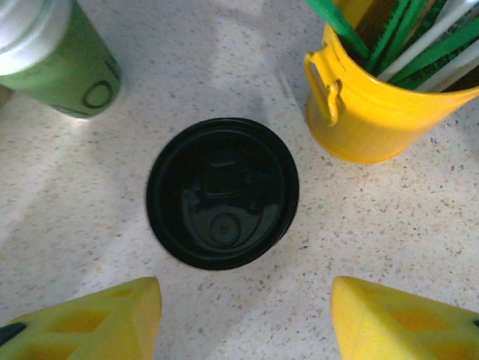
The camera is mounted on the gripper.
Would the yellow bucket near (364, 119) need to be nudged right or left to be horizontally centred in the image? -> left
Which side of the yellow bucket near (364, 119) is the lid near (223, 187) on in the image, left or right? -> left
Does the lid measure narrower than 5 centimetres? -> no
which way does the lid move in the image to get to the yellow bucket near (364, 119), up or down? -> up
